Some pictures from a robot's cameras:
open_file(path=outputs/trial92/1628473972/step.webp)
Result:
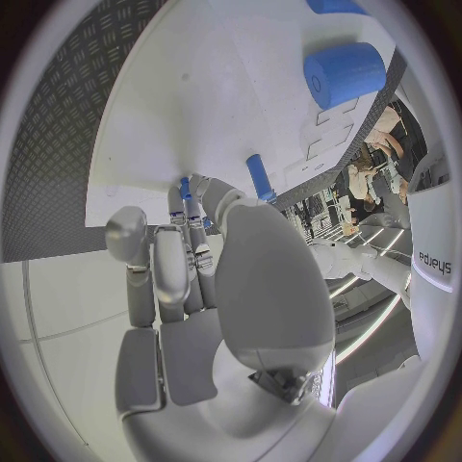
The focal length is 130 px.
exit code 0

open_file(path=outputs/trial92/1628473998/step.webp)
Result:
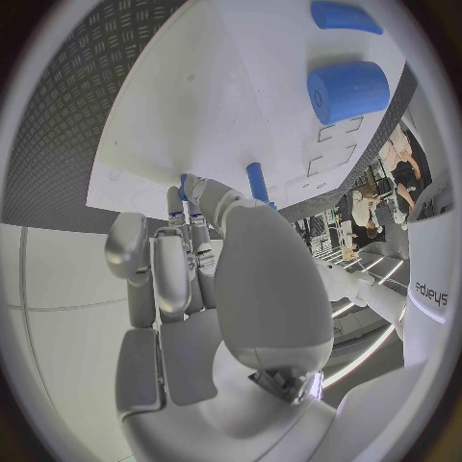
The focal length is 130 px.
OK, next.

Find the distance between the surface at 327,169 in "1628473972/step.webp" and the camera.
26.8 cm.

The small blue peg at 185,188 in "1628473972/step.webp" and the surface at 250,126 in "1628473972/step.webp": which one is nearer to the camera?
The surface at 250,126 in "1628473972/step.webp".

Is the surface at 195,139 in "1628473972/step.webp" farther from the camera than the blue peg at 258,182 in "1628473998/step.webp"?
No.

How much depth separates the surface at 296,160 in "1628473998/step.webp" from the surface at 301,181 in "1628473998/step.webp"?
5.6 cm.

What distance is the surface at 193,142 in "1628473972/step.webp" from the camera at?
9.5 cm.

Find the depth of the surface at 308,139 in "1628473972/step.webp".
11.9 cm.

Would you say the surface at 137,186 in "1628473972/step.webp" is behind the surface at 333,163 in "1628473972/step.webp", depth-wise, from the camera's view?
No.

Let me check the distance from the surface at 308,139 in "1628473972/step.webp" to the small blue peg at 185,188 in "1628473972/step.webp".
14.6 cm.

